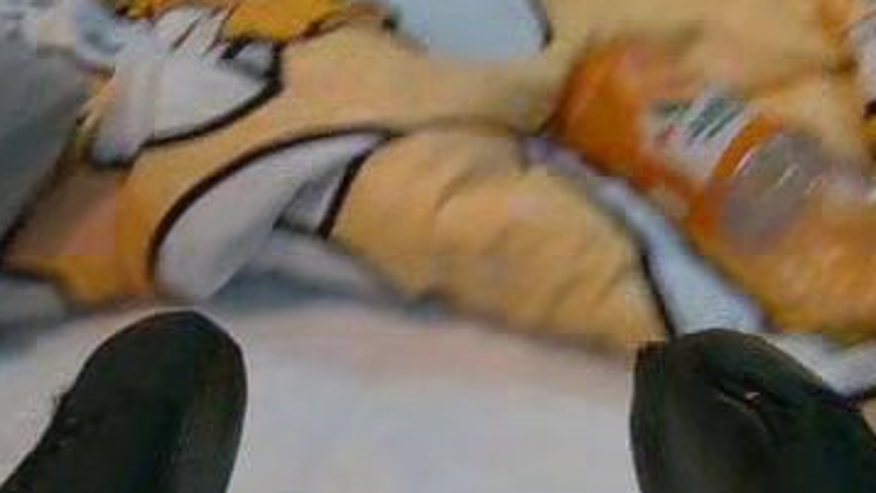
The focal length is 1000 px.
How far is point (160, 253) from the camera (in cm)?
37.7
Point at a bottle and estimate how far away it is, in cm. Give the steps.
Pixel: (823, 239)
Edge pixels: (729, 273), (829, 155)
Size in the image = √((829 − 729)² + (273 − 155)²) = 155 px
Actual size ≈ 5.3 cm
Distance = focal length × actual size / size in the image = 1000 × 5.3 / 155 = 34.2 cm
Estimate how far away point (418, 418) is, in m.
0.341
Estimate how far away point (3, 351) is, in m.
0.402
